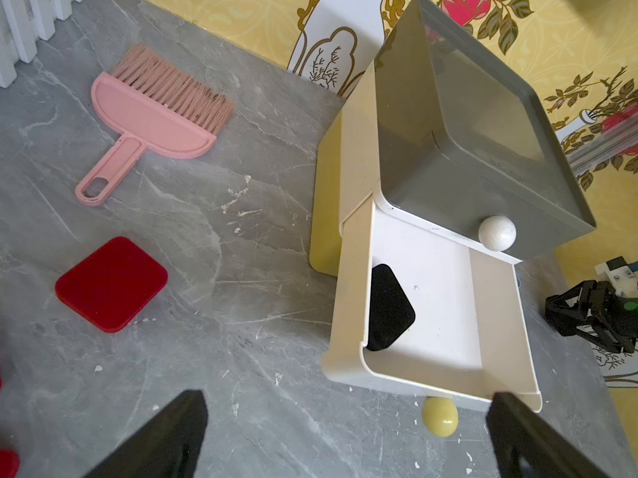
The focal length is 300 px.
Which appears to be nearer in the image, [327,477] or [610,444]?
[327,477]

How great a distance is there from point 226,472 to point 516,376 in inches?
10.90

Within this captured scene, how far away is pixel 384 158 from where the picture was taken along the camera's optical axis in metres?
0.259

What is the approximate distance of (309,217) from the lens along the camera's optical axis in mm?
393

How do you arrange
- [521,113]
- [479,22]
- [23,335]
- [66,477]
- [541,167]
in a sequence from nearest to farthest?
[66,477] → [23,335] → [541,167] → [521,113] → [479,22]

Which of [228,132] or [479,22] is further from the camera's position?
[479,22]

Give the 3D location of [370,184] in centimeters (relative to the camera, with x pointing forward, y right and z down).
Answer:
(26.9, 4.8, -4.6)

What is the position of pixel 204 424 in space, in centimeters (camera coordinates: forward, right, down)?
(9.7, -3.5, 5.4)

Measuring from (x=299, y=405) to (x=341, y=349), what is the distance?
0.352ft

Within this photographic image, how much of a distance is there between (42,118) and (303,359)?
32.7 centimetres

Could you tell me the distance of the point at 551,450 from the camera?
63 millimetres

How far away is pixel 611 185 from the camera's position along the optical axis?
66.3cm

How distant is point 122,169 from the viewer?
305 mm

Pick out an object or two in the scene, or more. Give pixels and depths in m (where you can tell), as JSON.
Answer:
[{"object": "pulled-out white tier", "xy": [431, 378]}, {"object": "yellowish knob", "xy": [439, 415], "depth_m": 0.233}, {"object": "pink brush", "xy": [160, 112], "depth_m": 0.348}, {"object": "red brooch boxes", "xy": [111, 283], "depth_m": 0.252}]

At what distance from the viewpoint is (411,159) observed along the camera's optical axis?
0.735ft

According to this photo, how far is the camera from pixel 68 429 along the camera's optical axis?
22.2cm

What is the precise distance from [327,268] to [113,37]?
357 millimetres

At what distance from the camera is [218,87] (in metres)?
0.413
